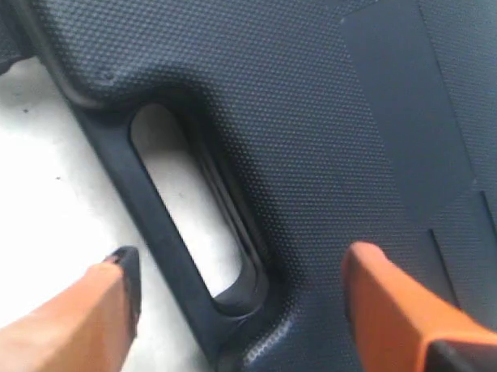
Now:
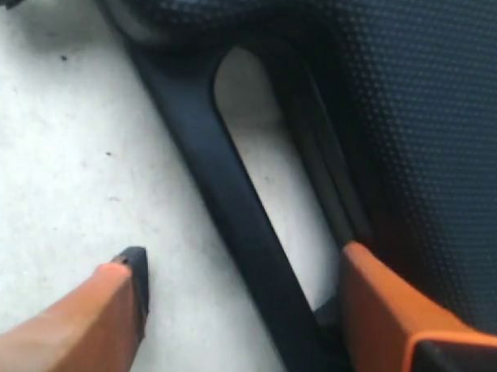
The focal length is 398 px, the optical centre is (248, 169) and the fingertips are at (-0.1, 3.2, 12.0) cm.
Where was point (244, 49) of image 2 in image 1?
[153, 103]
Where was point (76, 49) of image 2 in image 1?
[35, 104]
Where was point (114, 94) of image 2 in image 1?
[62, 134]
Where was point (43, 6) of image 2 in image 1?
[12, 76]
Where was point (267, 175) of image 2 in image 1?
[180, 192]
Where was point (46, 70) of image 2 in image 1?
[13, 120]
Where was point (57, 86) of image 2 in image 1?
[20, 130]
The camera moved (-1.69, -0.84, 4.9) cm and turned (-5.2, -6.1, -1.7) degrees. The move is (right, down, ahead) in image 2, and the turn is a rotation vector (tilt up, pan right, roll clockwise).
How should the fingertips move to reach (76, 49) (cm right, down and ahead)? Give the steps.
Match in image 1: (35, 104)
Lens distortion: small
With the camera's turn undone = (35, 104) rotated by (5.2, 6.1, 1.7) degrees = (86, 65)
Parallax in y = 65 - 49 = 16 px
Pixels from centre = 65 - 169 = -104 px
Depth = (focal length * move down - pixels from centre * move ahead) / parallax = (398 * (-0.84) - (-104) * 4.9) / 16 = (-334.32 - (-509.6)) / 16 = 175.28 / 16 = 11.0 cm
Right of the camera = (x - centre x) * depth / focal length = (76 - 248) * 11.0 / 398 = -4.8 cm
Down from the camera = (y - centre y) * depth / focal length = (49 - 169) * 11.0 / 398 = -3.3 cm
From the fingertips = (right, down, depth) - fingertips = (-4.8, -3.3, 11.0) - (-0.1, 3.2, 12.0) = (-4.7, -6.5, -1.0) cm
Between the fingers? no
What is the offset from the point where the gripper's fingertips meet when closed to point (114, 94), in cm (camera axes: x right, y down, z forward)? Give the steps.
Match in image 1: (62, 134)
Lens distortion: small
With the camera's turn undone = (62, 134) rotated by (5.2, 6.1, 1.7) degrees = (111, 95)
Parallax in x = 111 - 114 = -3 px, too small to triangulate
Depth: about 11.2 cm
Right of the camera = (x - centre x) * depth / focal length = (114 - 248) * 11.2 / 398 = -3.8 cm
Down from the camera = (y - centre y) * depth / focal length = (94 - 169) * 11.2 / 398 = -2.1 cm
From the fingertips = (right, down, depth) - fingertips = (-3.8, -2.1, 11.2) - (-0.1, 3.2, 12.0) = (-3.7, -5.3, -0.8) cm
Between the fingers? no
